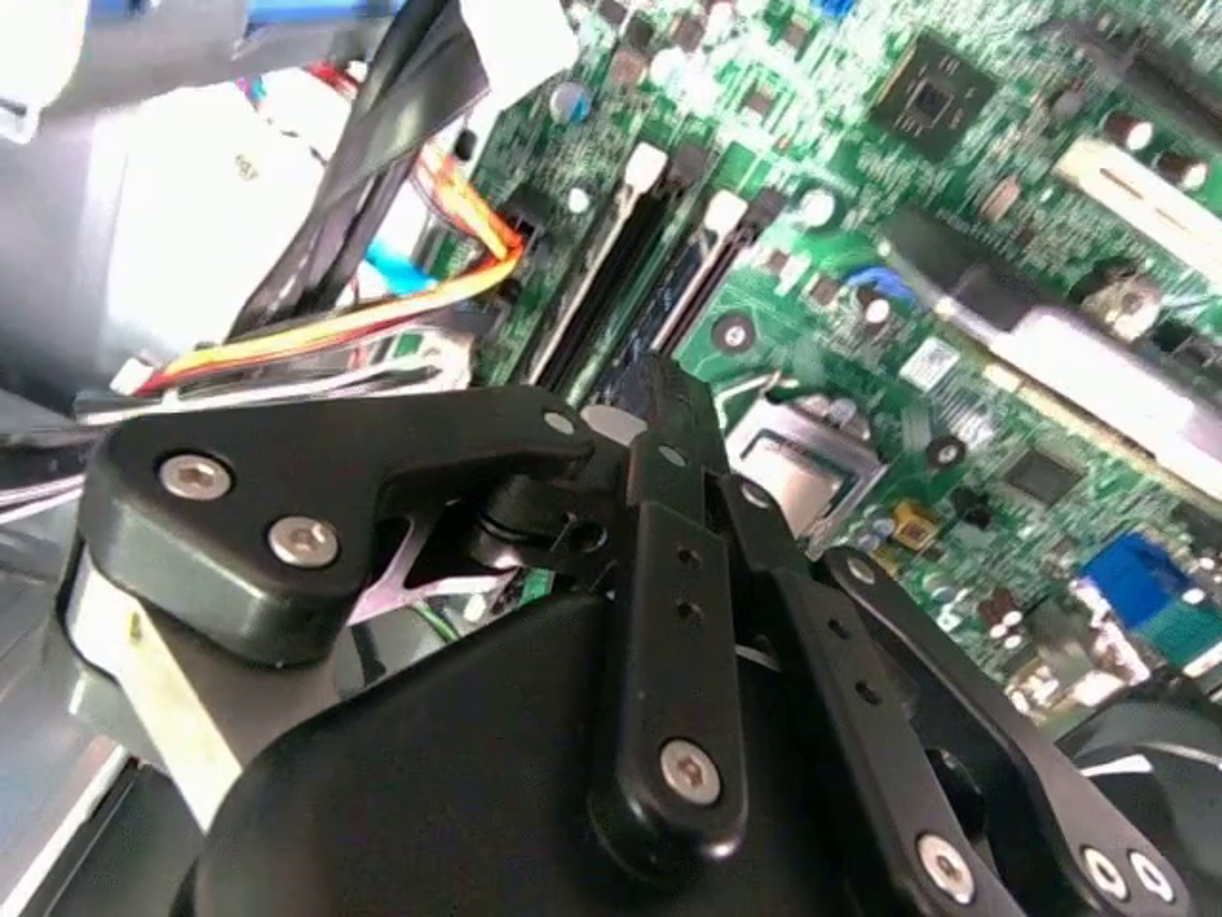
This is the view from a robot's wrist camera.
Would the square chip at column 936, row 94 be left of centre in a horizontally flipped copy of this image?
yes
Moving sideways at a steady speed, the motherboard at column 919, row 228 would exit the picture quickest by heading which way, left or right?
right
